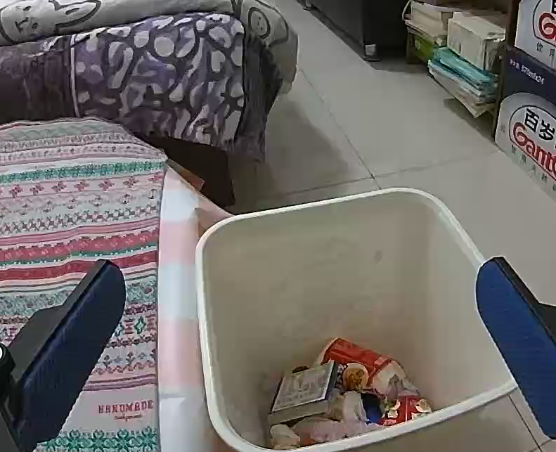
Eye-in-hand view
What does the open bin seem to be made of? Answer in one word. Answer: Plastic
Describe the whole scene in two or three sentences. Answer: A white bin with some crumpled wrappers and a small box in it stands between two dark blue gripper fingers. To its left are a patterned striped cloth and, further back, a bed with a purple and white cover. Printed boxes and a stack of books or papers sit on the tiled floor at the upper right.
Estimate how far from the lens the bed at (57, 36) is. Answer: 0.600 meters
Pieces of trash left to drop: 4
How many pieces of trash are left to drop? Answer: 4 pieces
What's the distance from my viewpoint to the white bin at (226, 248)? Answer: 0.391 meters
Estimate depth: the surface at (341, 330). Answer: 0.500 meters
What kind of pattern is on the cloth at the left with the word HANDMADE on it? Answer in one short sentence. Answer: It has rows of colorful stripes and small geometric shapes.
